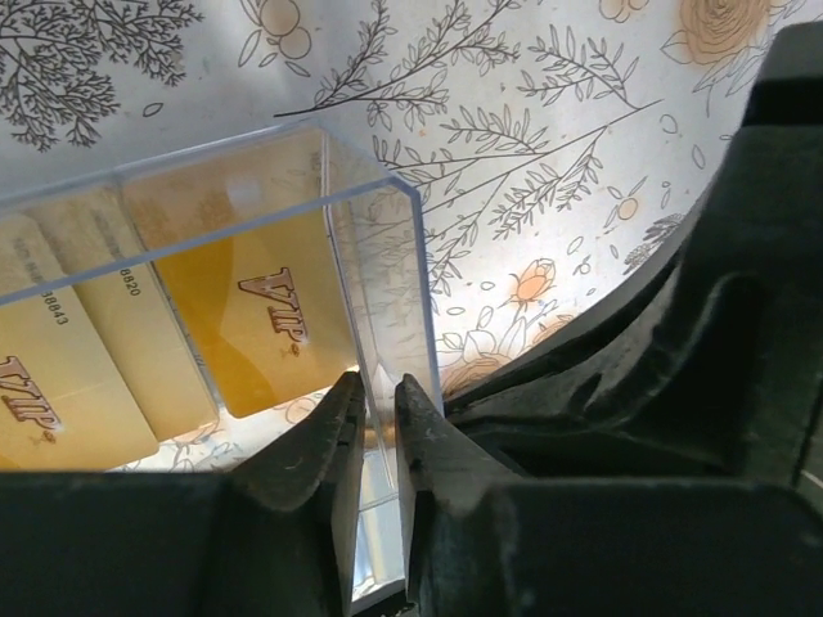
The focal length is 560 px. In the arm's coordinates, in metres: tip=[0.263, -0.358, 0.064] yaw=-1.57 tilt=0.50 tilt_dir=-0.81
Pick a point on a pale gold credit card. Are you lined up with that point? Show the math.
Pale gold credit card: pixel (3, 382)
Where the gripper would land: (336, 317)
Offset right in the image ~ -0.096 m
Offset up in the image ~ -0.001 m
Image right, in the arm's axes = (cos(yaw), sin(yaw)) = (cos(-1.57), sin(-1.57)) = (0.001, -1.000)
Image up, in the arm's axes = (-sin(yaw), cos(yaw)) = (1.000, 0.001)
Move = offset right * image right + offset up * image up = -0.096 * (0.001, -1.000) + (-0.001) * (1.000, 0.001) = (-0.001, 0.096) m
New position = tip + move = (0.263, -0.358) + (-0.001, 0.096) = (0.262, -0.262) m
Length of the move = sqrt((-0.001)**2 + 0.096**2) = 0.096 m
Lined up (within 0.02 m)? 0.096 >= 0.02, so no
